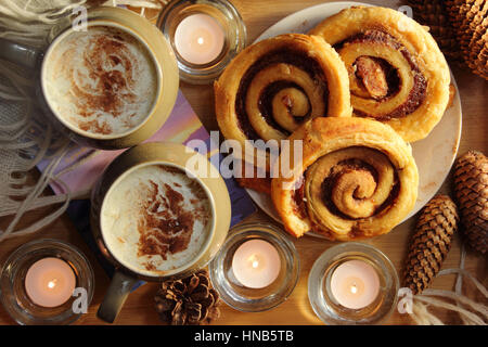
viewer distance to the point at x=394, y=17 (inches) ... 21.1
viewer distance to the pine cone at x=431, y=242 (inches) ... 22.3
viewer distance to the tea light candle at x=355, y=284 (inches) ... 23.2
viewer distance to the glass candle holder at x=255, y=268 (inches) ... 23.1
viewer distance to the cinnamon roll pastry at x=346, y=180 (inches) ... 21.1
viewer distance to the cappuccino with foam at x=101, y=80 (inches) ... 18.9
